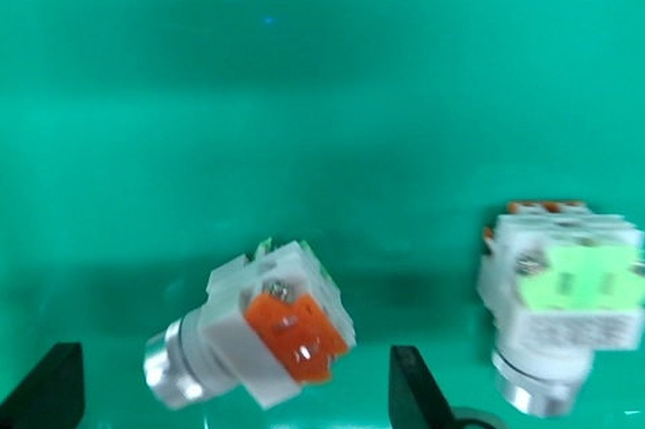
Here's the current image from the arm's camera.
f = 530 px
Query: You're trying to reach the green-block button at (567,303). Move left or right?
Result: right
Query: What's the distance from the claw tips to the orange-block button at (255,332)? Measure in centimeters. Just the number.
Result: 1.9
